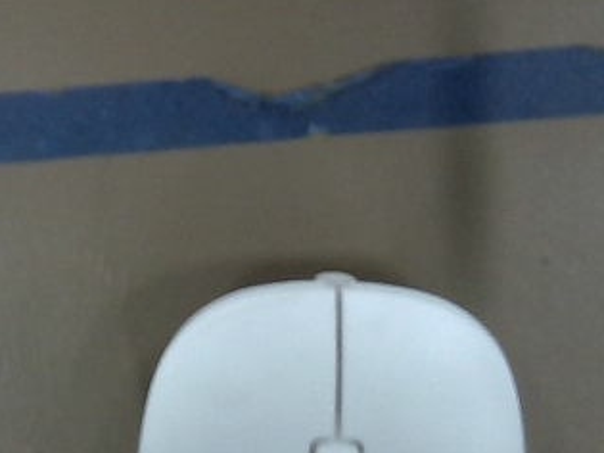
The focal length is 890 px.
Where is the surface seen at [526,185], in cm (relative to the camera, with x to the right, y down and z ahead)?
(3.4, -0.6, 13.8)

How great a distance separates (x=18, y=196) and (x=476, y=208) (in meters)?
0.069

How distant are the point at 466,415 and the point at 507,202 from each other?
1.32 inches

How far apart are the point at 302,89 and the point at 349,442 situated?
51mm

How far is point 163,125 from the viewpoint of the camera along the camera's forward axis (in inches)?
5.15

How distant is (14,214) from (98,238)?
0.043ft

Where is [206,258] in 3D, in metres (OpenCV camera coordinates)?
(-0.015, 0.005, 0.137)

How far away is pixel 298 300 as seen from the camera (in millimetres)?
125

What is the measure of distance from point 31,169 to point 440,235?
6.3 cm

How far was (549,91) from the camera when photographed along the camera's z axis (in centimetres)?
13.5

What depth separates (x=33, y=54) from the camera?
0.415 feet

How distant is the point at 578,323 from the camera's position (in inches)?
5.71

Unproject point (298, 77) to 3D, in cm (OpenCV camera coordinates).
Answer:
(-0.1, -2.1, 13.1)

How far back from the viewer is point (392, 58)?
131 millimetres

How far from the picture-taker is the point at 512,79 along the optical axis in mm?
134

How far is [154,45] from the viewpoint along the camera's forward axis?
0.419 feet

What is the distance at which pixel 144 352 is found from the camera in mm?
140
